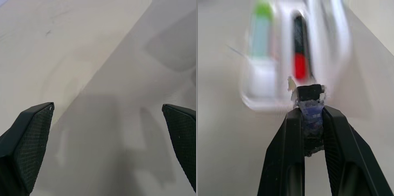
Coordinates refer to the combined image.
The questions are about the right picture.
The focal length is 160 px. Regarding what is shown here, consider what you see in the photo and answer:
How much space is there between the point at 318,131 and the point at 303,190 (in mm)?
31

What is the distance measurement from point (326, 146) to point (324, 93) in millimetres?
31

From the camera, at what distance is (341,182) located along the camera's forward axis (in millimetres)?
63

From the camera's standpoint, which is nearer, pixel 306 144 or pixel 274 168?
pixel 274 168

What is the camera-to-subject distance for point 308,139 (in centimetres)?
8.7

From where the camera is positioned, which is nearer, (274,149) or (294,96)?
(274,149)

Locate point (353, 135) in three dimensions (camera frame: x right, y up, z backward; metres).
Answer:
(0.024, -0.016, -0.067)

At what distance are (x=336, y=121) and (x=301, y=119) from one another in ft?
0.057

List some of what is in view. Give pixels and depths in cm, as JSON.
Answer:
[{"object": "marker", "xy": [299, 48], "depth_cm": 22.3}]

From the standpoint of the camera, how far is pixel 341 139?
0.065 metres

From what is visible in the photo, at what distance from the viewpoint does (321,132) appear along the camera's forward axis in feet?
0.284

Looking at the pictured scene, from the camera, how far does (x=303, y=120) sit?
8.6cm

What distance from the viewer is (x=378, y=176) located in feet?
0.186

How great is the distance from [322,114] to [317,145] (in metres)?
0.018

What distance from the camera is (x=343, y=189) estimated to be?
64 millimetres

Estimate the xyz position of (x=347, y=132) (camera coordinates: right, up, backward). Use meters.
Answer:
(0.022, -0.015, -0.068)

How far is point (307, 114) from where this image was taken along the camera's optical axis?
87mm
